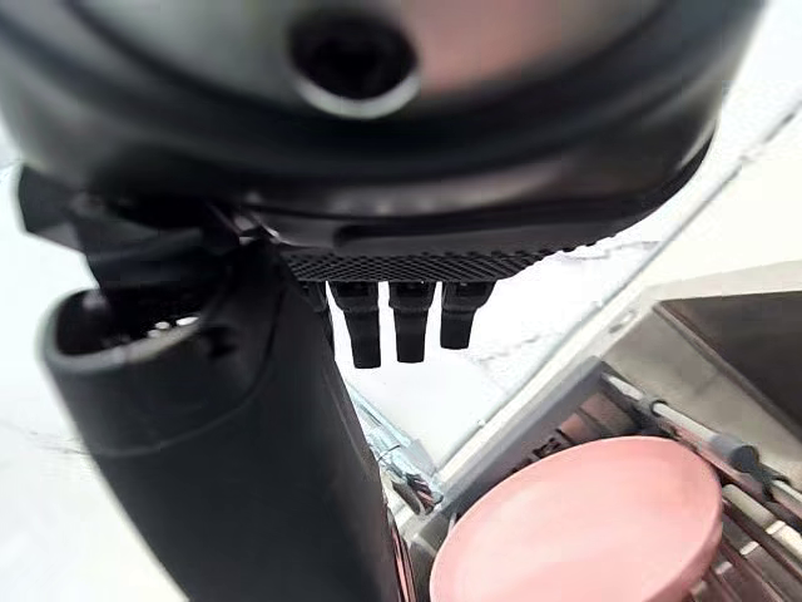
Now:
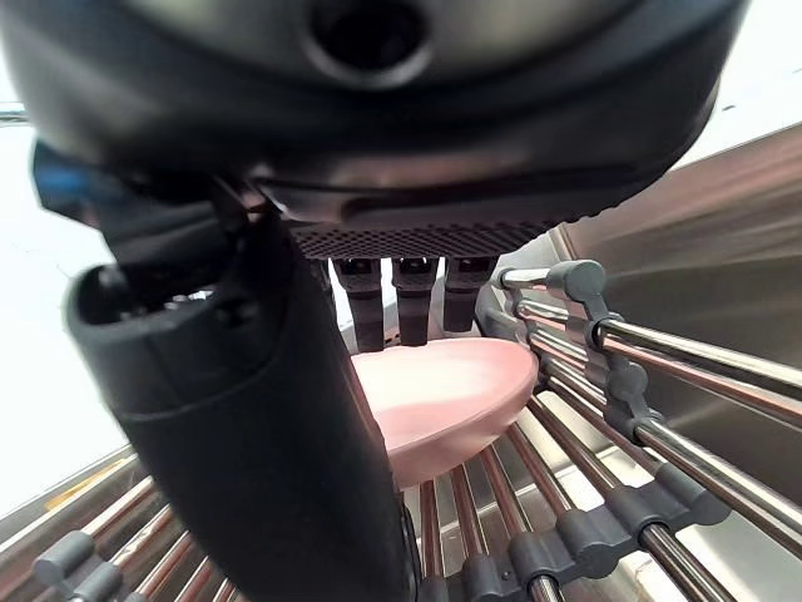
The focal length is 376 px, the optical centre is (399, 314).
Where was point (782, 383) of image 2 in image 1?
out of view
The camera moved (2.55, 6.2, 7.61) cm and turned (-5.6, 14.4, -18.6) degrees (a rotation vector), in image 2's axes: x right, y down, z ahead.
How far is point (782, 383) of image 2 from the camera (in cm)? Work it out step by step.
Match in image 1: out of view, so can't triangulate
Estimated depth ~ 6.9 cm
